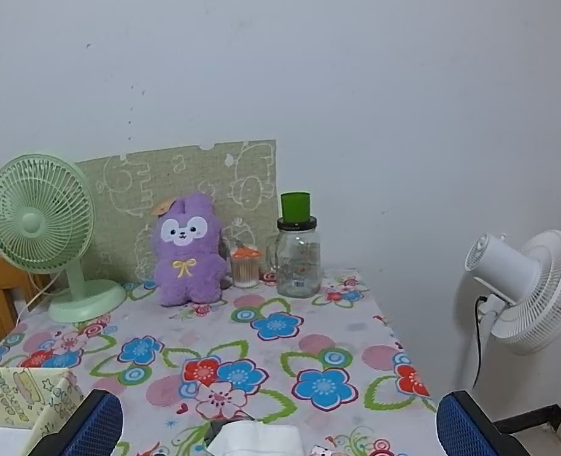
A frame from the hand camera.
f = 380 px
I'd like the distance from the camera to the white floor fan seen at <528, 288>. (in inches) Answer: 25.9 inches.
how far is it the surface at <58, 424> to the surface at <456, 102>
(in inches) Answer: 35.4 inches.
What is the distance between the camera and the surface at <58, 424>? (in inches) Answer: 10.5 inches.
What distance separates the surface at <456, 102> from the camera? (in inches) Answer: 29.7 inches.
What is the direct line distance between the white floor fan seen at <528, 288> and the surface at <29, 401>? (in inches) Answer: 34.2 inches.
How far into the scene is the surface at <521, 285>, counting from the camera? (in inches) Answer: 26.1 inches.
